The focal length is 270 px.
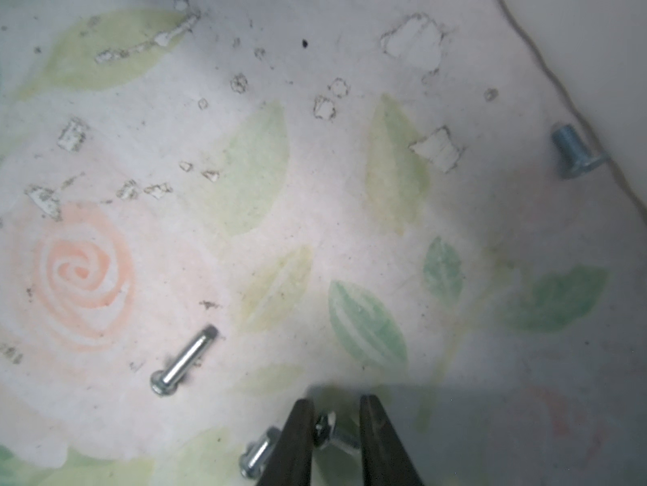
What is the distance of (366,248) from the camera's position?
0.320ft

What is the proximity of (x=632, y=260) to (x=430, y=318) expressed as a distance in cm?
7.2

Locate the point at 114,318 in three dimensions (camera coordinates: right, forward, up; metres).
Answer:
(-0.077, 0.102, -0.026)

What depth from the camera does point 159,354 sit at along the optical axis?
101mm

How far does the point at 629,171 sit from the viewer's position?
0.093m

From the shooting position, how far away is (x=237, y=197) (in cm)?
10.0

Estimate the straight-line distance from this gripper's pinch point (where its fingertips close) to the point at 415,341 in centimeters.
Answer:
3.7

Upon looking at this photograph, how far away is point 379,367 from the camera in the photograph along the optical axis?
97mm

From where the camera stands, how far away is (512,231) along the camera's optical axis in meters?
0.095

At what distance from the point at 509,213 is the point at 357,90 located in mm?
68

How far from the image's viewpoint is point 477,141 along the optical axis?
96 mm

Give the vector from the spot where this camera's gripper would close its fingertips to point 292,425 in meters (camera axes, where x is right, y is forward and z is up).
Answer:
(-0.011, -0.016, 0.004)

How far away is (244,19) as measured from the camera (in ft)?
0.332

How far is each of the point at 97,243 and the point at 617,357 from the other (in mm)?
191

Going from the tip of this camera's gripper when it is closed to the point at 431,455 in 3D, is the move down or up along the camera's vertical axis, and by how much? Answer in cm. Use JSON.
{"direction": "down", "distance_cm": 1.8}

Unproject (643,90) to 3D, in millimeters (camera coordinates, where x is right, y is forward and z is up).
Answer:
(111, 94, 49)

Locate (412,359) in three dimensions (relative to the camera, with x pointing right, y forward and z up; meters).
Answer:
(0.032, 0.096, -0.039)

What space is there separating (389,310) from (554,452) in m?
0.074

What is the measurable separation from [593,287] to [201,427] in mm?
148

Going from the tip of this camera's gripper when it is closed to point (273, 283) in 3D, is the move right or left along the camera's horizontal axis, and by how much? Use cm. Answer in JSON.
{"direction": "left", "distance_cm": 2.0}

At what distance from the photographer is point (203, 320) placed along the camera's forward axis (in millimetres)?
100

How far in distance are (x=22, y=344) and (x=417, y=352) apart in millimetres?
147
